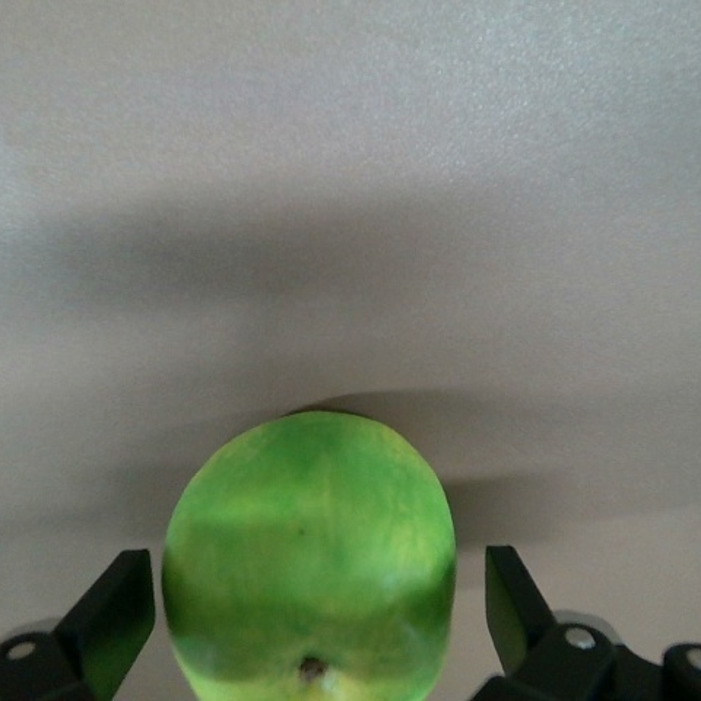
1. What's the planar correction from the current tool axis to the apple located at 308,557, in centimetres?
Left 0.0 cm; up 2.0 cm.
